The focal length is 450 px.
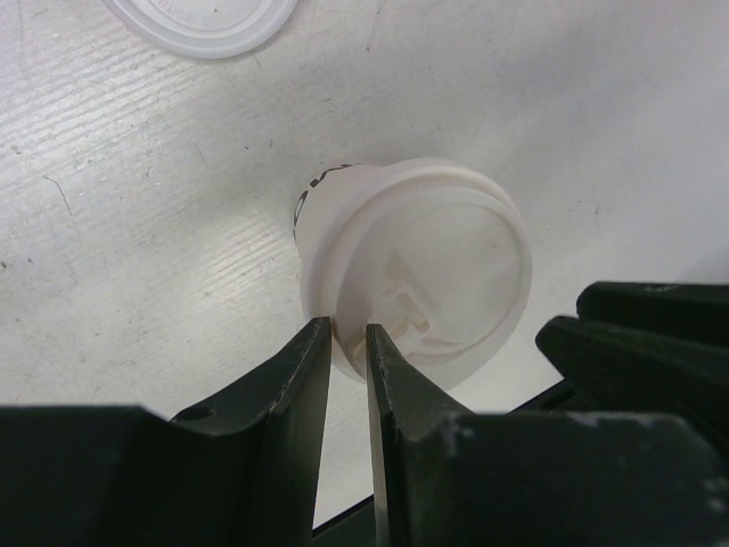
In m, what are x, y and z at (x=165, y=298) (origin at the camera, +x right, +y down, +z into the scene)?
(-0.109, 0.011, 0.247)

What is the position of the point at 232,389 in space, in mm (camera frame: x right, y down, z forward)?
(-25, 22, 88)

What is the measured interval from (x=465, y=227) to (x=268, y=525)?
109 millimetres

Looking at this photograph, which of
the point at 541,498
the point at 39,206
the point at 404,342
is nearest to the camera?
the point at 541,498

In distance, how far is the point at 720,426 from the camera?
0.302 feet

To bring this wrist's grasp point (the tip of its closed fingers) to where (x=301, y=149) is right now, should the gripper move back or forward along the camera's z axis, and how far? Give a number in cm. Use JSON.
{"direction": "forward", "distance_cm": 9.1}

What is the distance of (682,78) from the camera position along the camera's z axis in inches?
11.70

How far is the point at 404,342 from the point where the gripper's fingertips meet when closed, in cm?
2.3

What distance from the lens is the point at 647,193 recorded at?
1.063ft

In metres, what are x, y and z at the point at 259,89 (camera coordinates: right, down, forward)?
(-0.052, -0.095, 0.223)

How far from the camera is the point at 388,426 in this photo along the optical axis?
6.8 cm

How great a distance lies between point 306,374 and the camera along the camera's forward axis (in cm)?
9.7

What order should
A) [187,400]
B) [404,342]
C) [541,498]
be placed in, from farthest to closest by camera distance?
[187,400]
[404,342]
[541,498]

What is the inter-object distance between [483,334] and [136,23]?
0.191m

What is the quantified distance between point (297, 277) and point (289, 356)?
0.161 metres

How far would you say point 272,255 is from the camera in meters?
0.256

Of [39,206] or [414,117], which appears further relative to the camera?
[414,117]

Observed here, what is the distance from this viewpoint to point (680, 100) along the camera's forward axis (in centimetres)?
30.4

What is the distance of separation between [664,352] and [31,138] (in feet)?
0.836

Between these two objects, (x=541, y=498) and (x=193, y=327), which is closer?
(x=541, y=498)

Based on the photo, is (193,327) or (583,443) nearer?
(583,443)

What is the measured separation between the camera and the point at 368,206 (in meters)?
0.140

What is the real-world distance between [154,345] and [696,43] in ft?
1.280

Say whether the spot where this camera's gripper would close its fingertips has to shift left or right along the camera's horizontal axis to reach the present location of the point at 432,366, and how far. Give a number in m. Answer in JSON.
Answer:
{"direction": "right", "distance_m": 0.031}

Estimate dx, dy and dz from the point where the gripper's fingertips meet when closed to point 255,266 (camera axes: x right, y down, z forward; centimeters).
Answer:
(-5.6, -2.4, 10.6)

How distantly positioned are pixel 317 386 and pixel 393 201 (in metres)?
0.061

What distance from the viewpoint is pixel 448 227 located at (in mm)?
147
